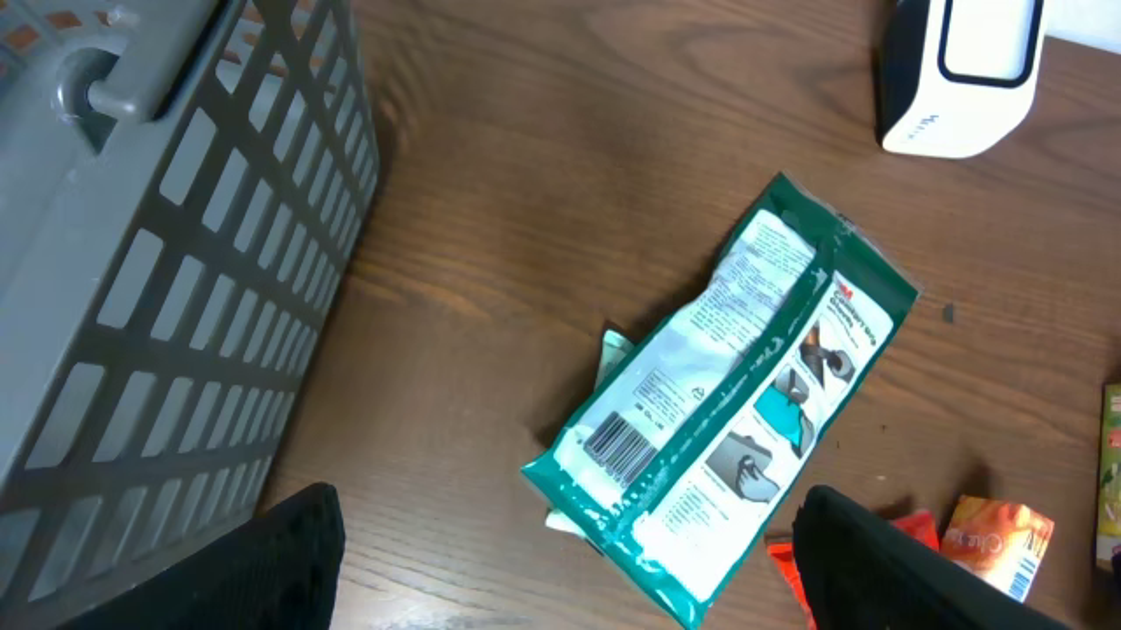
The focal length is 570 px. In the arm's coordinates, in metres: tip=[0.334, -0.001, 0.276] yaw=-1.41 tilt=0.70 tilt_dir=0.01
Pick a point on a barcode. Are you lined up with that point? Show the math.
Barcode: pixel (617, 445)
Spot straight below the gripper: (507, 465)
Gap right in the image: about 0.063 m
Gap up in the image: about 0.014 m
Image right, in the arm's axes = (cos(yaw), sin(yaw)) = (cos(-1.41), sin(-1.41)) = (0.160, -0.987)
Image up, in the arm's axes = (-sin(yaw), cos(yaw)) = (0.987, 0.160)
Move = gap right * image right + gap up * image up = 0.063 * (0.160, -0.987) + 0.014 * (0.987, 0.160) = (0.024, -0.060) m
New position = tip + move = (0.334, -0.001) + (0.024, -0.060) = (0.358, -0.061) m
Distance to move = sqrt(0.024^2 + (-0.060)^2) = 0.065 m
Lined up (within 0.02 m)? 0.065 >= 0.02, so no
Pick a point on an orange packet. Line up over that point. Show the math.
Orange packet: pixel (999, 534)
Spot straight below the gripper: (507, 465)
Gap right in the image: about 0.304 m
Gap up in the image: about -0.039 m
Image right, in the arm's axes = (cos(yaw), sin(yaw)) = (cos(-1.41), sin(-1.41)) = (0.160, -0.987)
Image up, in the arm's axes = (-sin(yaw), cos(yaw)) = (0.987, 0.160)
Move = gap right * image right + gap up * image up = 0.304 * (0.160, -0.987) + (-0.039) * (0.987, 0.160) = (0.010, -0.306) m
New position = tip + move = (0.334, -0.001) + (0.010, -0.306) = (0.344, -0.307) m
Distance to move = sqrt(0.010^2 + (-0.306)^2) = 0.306 m
Lined up already (within 0.02 m)? 0.306 >= 0.02, so no
